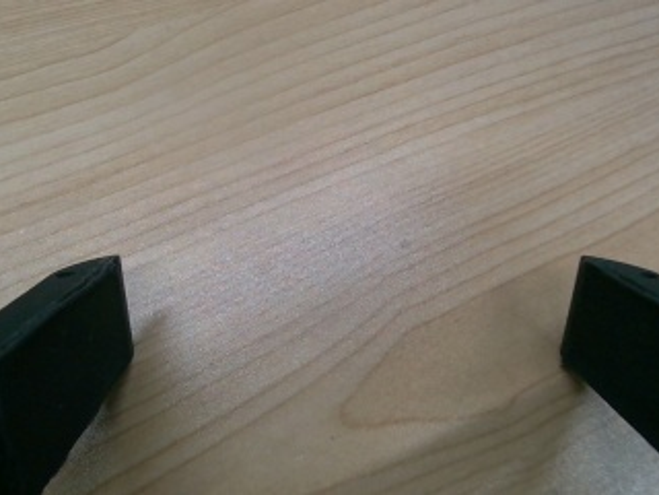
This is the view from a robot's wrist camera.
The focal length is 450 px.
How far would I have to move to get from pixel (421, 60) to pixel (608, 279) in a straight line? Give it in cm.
9

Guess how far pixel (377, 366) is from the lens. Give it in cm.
10

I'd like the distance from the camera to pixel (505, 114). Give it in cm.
14

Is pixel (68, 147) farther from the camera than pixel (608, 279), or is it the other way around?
pixel (68, 147)

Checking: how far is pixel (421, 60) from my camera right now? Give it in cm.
14

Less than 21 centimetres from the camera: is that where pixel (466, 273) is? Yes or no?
yes

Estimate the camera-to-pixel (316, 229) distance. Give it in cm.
12

